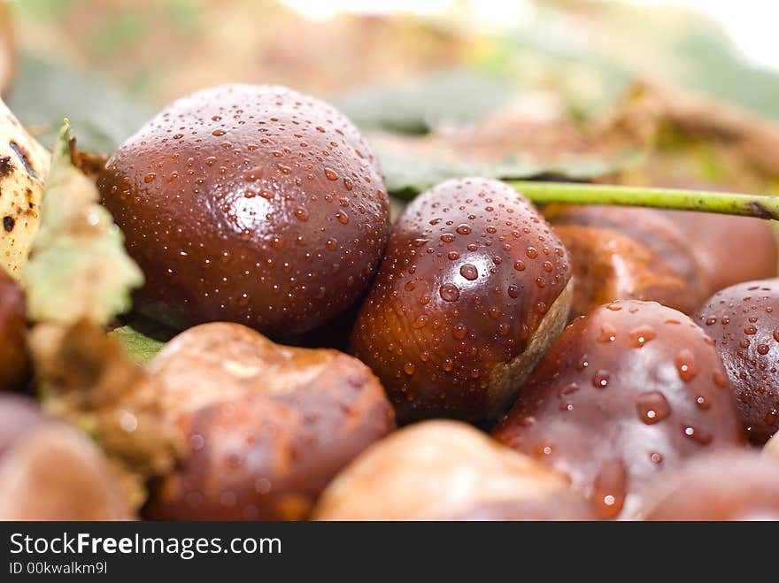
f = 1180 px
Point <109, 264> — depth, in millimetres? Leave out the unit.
113
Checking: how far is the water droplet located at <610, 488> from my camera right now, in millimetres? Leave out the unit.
123
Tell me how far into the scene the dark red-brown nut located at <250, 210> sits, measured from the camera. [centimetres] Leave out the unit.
13.8
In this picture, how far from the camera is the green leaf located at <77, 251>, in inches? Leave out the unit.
4.5
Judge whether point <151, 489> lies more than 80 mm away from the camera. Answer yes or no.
yes
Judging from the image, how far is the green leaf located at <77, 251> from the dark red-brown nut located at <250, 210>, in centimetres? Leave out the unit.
2.8
